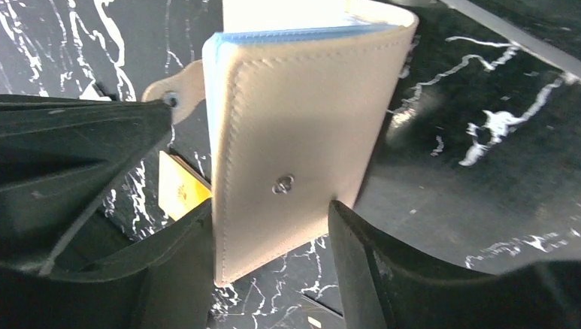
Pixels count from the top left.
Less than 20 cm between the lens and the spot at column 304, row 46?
yes
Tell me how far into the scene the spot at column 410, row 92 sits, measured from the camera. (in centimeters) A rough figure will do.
Along the camera's viewing axis, the spot at column 410, row 92 is 13 cm out.
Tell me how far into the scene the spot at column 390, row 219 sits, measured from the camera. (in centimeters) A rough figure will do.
The spot at column 390, row 219 is at a depth of 17 cm.
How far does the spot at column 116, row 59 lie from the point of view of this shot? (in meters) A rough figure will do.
The range from the camera to the spot at column 116, row 59 is 0.23 m.
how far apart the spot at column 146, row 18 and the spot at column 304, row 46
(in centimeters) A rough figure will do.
The vector from the spot at column 146, row 18 to the spot at column 304, row 46 has a length of 14 cm.
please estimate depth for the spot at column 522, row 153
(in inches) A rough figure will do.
The spot at column 522, row 153 sits 5 in from the camera.
